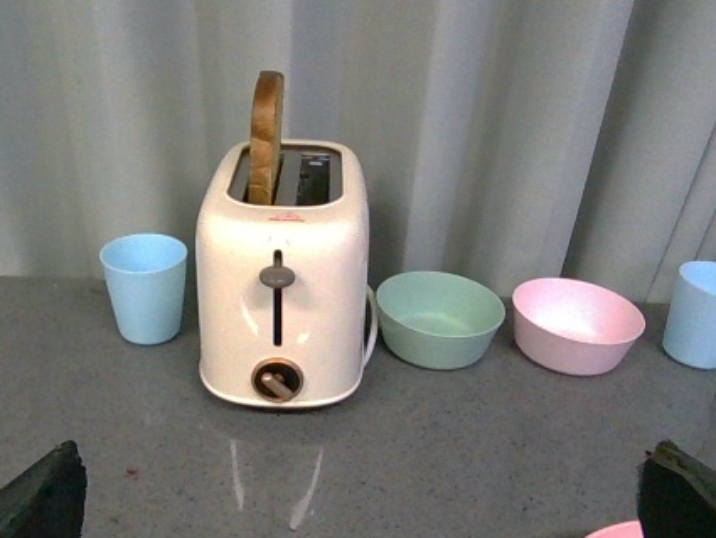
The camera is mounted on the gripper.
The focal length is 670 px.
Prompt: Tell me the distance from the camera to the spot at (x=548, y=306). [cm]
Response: 69.3 centimeters.

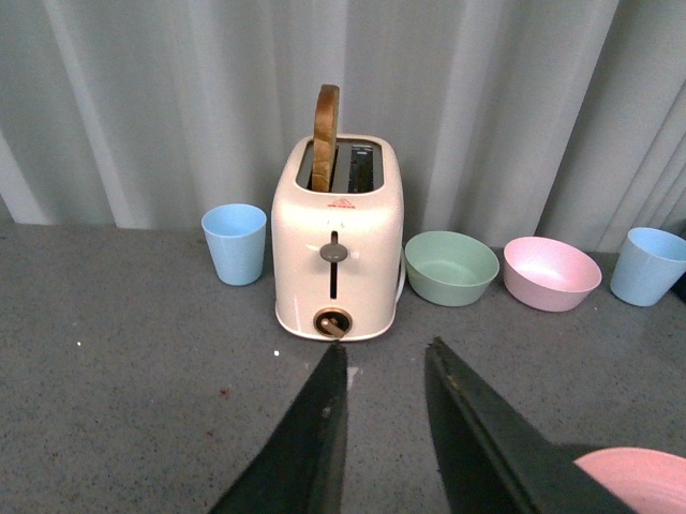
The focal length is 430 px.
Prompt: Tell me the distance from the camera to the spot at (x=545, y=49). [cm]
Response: 48.4 centimeters.

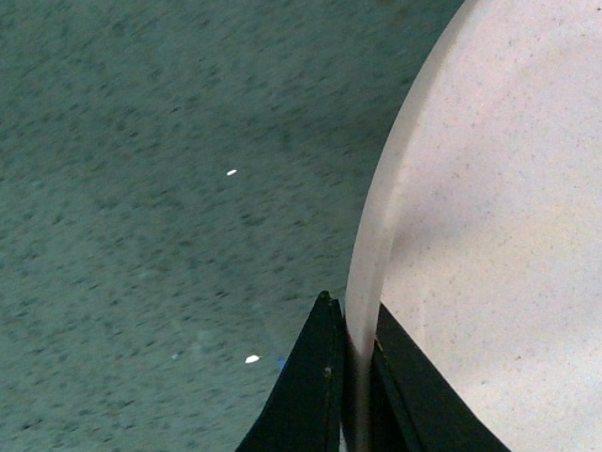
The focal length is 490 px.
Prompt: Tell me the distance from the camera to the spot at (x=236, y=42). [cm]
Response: 21.8 centimeters.

